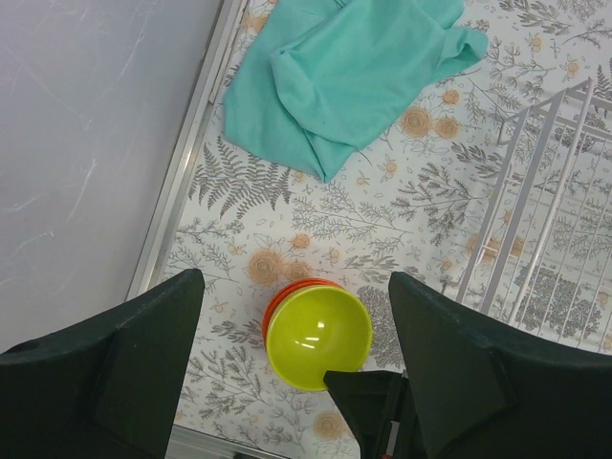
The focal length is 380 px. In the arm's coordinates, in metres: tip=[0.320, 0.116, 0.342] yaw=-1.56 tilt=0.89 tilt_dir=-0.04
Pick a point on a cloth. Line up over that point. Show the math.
Cloth: pixel (332, 71)
Going straight down, the gripper lands at: (281, 250)
Error right in the image ≈ 0.059 m
Error up in the image ≈ 0.217 m
Image right, in the arm's axes = (cos(yaw), sin(yaw)) = (cos(-1.56), sin(-1.56)) = (0.011, -1.000)
Image up, in the arm's axes = (-sin(yaw), cos(yaw)) = (1.000, 0.011)
Move = error right * image right + error up * image up = 0.059 * (0.011, -1.000) + 0.217 * (1.000, 0.011) = (0.218, -0.057) m
New position = tip + move = (0.320, 0.116) + (0.218, -0.057) = (0.538, 0.059) m
Distance to move = sqrt(0.218^2 + (-0.057)^2) = 0.225 m
Already lined up (within 0.02 m)? 0.225 >= 0.02, so no
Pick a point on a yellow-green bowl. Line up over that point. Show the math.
Yellow-green bowl: pixel (319, 332)
Going straight down, the gripper lands at: (281, 250)
Error right in the image ≈ 0.042 m
Error up in the image ≈ -0.088 m
Image right, in the arm's axes = (cos(yaw), sin(yaw)) = (cos(-1.56), sin(-1.56)) = (0.011, -1.000)
Image up, in the arm's axes = (-sin(yaw), cos(yaw)) = (1.000, 0.011)
Move = error right * image right + error up * image up = 0.042 * (0.011, -1.000) + (-0.088) * (1.000, 0.011) = (-0.088, -0.043) m
New position = tip + move = (0.320, 0.116) + (-0.088, -0.043) = (0.232, 0.073) m
Distance to move = sqrt((-0.088)^2 + (-0.043)^2) = 0.098 m
Already lined up (within 0.02 m)? 0.098 >= 0.02, so no
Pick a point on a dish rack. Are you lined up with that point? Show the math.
Dish rack: pixel (530, 270)
Going straight down, the gripper lands at: (281, 250)
Error right in the image ≈ 0.224 m
Error up in the image ≈ -0.012 m
Image right, in the arm's axes = (cos(yaw), sin(yaw)) = (cos(-1.56), sin(-1.56)) = (0.011, -1.000)
Image up, in the arm's axes = (-sin(yaw), cos(yaw)) = (1.000, 0.011)
Move = error right * image right + error up * image up = 0.224 * (0.011, -1.000) + (-0.012) * (1.000, 0.011) = (-0.010, -0.224) m
New position = tip + move = (0.320, 0.116) + (-0.010, -0.224) = (0.310, -0.108) m
Distance to move = sqrt((-0.010)^2 + (-0.224)^2) = 0.224 m
Lined up (within 0.02 m)? 0.224 >= 0.02, so no
